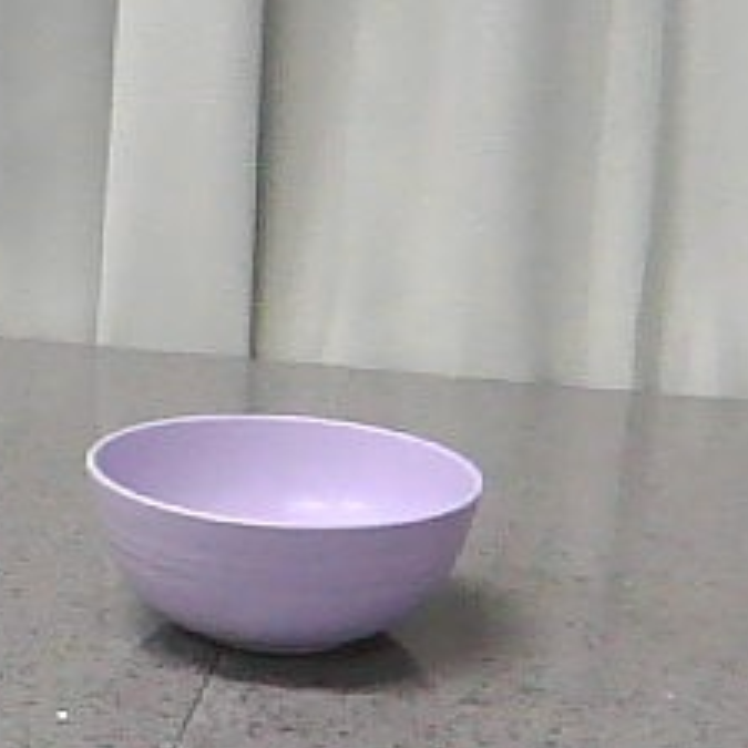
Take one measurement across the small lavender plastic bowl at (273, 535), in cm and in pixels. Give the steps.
Real size ≈ 11.4 cm
Opposite edges: (108, 535), (463, 535)
Apparent size = 463 − 108 = 355 px
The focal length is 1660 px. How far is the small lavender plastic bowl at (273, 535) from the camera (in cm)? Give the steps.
Distance = focal length × real size / apparent size = 1660 × 11.4 / 355 = 53.3 cm
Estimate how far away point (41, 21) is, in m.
0.97
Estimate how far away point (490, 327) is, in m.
1.01
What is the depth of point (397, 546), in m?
0.52
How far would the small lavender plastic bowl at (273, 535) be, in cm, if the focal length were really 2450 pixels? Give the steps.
Distance = focal length × real size / apparent size = 2450 × 11.4 / 355 = 78.7 cm
